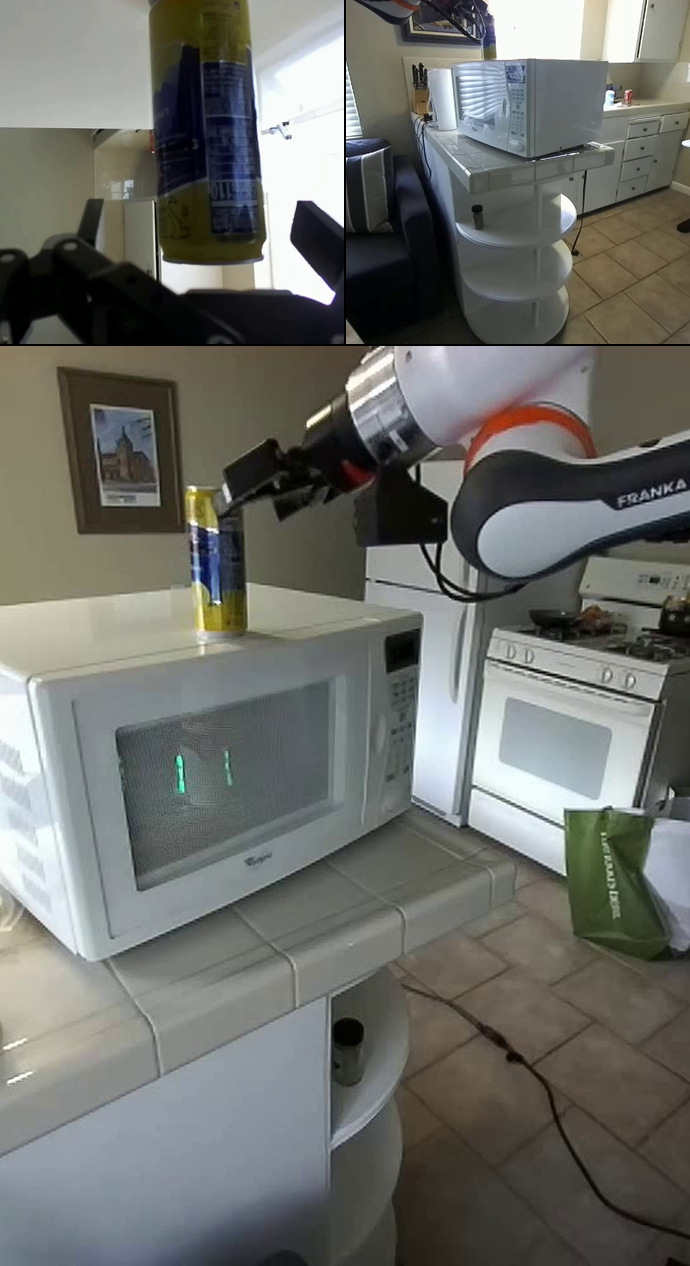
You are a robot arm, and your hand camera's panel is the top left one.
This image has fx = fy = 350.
Do you think the spot at (15, 157) or the spot at (219, 103) is closer to the camera?
spot at (219, 103)

Give me the depth of the can located at (207, 133). Use millimeters. No need to be exact. Just the number.
175

Estimate the camera's range to the spot at (323, 307). Use millimeters. No need to be exact. Just the number.
85

The spot at (269, 91) vs the spot at (273, 54): how much deeper into the scene is the first in millimeters? No need to be exact. Just the number.
95

What is the depth value of the spot at (135, 176) in millimeters? No need to be exact. Just the number.
2672

Does the spot at (279, 149) fall at a range of less than 700 mm from the camera?
No

Please compute the straight-line distance between the spot at (269, 91) and the can located at (207, 133). Use millimeters. No need to be exact. Just the number.
244

